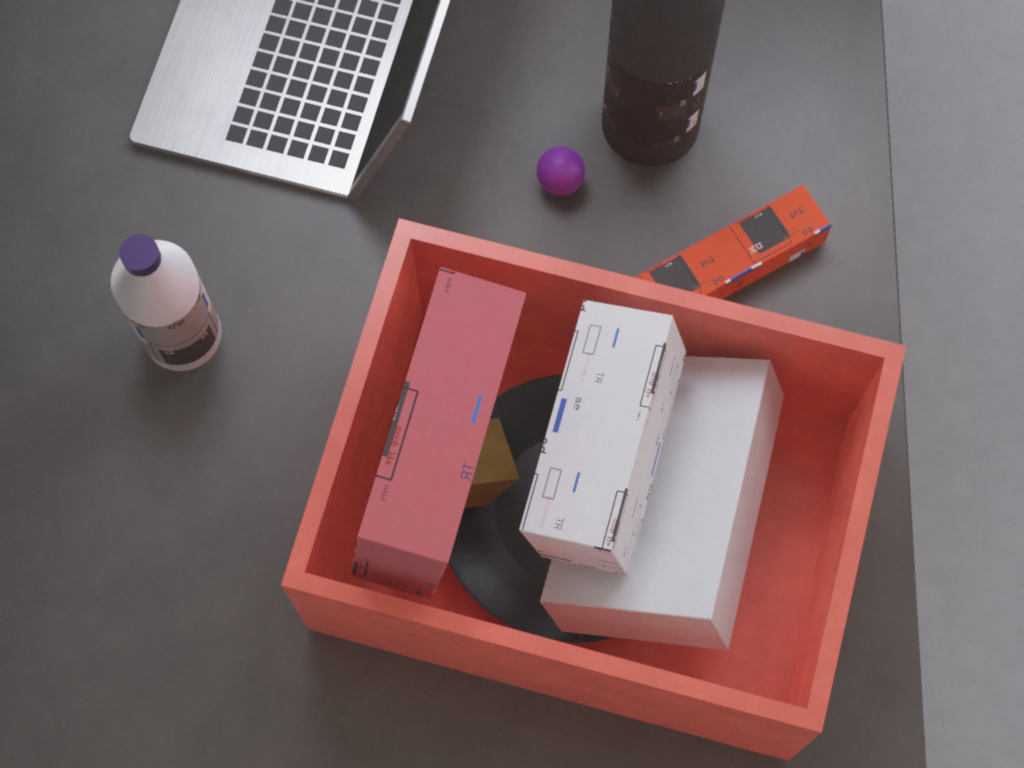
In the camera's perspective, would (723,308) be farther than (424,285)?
No

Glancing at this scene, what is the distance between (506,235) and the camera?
156.2 centimetres

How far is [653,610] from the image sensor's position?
51.45 inches

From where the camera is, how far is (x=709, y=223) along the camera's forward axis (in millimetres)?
1564

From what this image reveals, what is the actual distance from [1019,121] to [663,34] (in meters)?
1.335

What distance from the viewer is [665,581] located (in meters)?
1.316

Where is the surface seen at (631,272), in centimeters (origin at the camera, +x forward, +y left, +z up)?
(155.0, -10.4, 9.7)

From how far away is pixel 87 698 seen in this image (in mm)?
1436

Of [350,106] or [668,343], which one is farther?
[350,106]

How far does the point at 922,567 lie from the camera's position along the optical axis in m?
2.340

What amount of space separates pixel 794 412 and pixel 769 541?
0.376 ft

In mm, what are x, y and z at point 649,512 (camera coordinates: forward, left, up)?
(1353, -104, -98)

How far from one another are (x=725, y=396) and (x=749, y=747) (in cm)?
27.9

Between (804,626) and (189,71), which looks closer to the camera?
(804,626)

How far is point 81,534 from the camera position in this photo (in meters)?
1.479

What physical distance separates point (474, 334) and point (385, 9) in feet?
1.578

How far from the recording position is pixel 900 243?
248.6 cm
